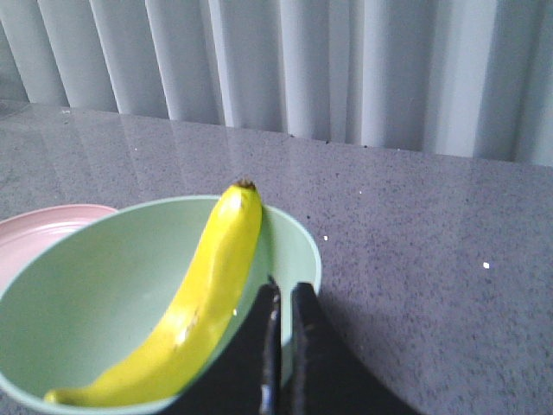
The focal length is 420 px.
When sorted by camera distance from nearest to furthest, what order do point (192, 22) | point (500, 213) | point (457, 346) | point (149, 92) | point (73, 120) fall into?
point (457, 346) < point (500, 213) < point (192, 22) < point (149, 92) < point (73, 120)

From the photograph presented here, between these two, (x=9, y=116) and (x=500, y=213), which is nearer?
(x=500, y=213)

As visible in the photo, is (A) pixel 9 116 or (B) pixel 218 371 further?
(A) pixel 9 116

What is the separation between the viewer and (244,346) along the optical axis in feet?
0.27

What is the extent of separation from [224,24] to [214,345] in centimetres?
54.3

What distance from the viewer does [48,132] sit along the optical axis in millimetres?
843

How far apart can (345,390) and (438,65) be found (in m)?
0.59

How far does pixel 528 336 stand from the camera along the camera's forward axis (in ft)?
1.03

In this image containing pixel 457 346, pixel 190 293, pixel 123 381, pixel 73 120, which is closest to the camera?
pixel 123 381

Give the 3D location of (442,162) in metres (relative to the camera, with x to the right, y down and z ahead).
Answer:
(0.224, -0.049, 0.585)

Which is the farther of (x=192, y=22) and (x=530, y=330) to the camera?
(x=192, y=22)

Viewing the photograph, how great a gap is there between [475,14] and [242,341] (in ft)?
1.83

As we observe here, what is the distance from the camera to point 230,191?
309mm

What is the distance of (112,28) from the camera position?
78.6cm

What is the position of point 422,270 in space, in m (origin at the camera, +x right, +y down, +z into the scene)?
(0.131, 0.066, 0.390)

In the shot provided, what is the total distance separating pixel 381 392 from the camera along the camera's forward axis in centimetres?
6.7

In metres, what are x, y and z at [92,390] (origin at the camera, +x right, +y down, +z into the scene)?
(-0.106, 0.109, 0.243)

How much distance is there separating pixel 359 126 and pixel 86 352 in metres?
0.51

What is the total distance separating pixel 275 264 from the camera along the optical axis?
1.046 ft

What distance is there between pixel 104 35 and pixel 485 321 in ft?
2.58

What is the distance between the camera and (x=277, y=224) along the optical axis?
31.2 cm

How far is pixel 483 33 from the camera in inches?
20.56

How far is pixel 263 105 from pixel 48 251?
0.49m
